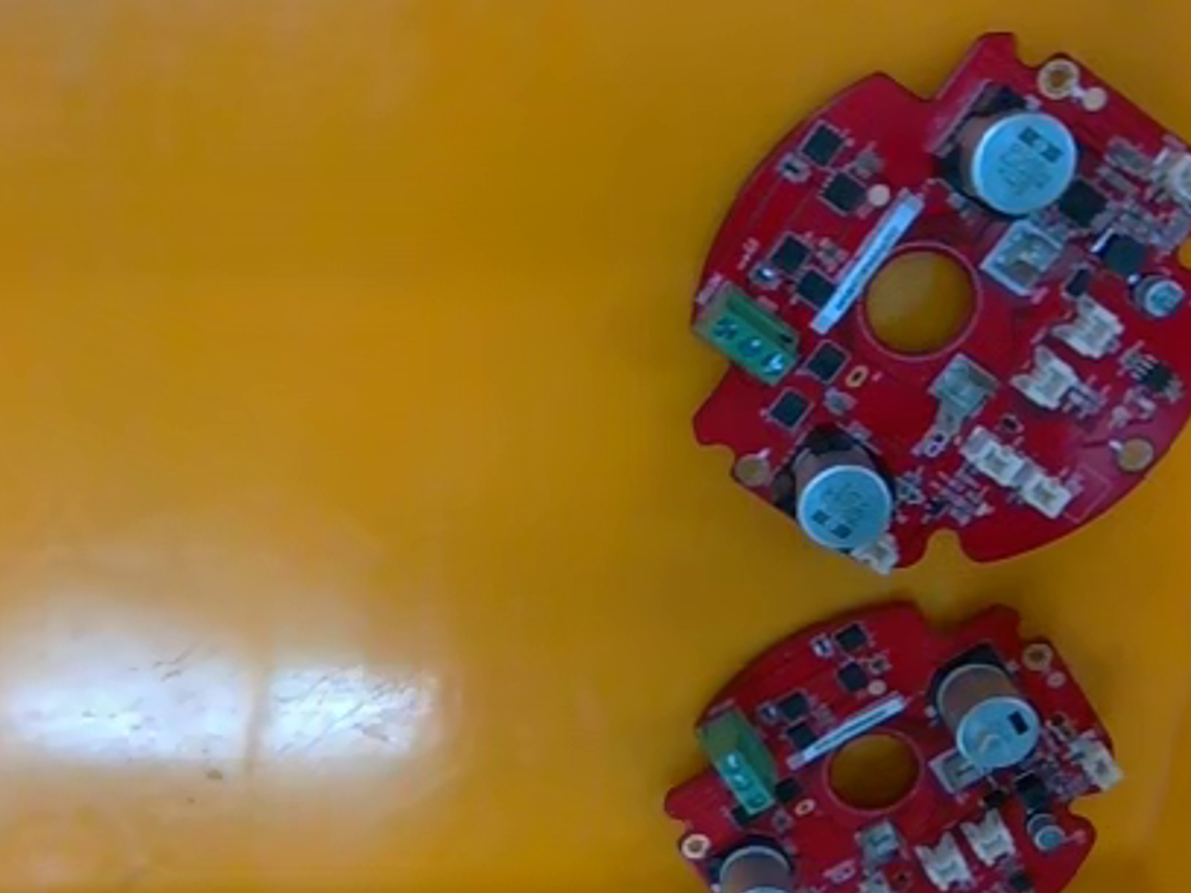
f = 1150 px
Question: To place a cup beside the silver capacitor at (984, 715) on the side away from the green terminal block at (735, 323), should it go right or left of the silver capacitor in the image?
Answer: Right

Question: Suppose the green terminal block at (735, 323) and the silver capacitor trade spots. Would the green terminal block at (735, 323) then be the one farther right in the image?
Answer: Yes

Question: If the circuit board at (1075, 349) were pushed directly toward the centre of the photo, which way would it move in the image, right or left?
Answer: Left

